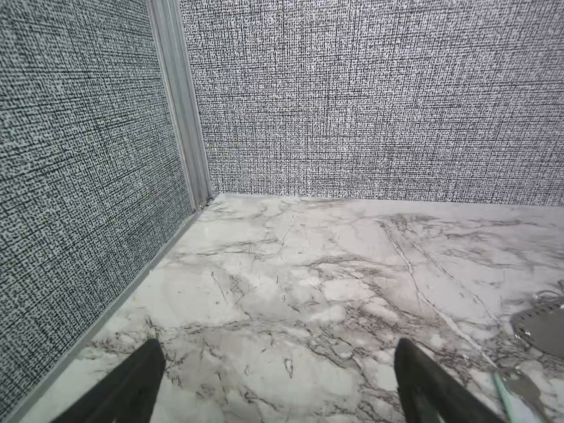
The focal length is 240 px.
Input: Distance the end effector must still advance to draw level with the silver key at (520,384) in centimeters? Roughly is fine. Just the number.
Output: 5
Input: Going by the picture from the wrist, should the gripper shift up or shift down to point at the silver key at (520,384)?
Output: down
Input: To get my fingers lined up with the silver key at (520,384), which way and how far do I move sideways in centimeters? Roughly is fine. Just the number. Positive means right.
Output: 20
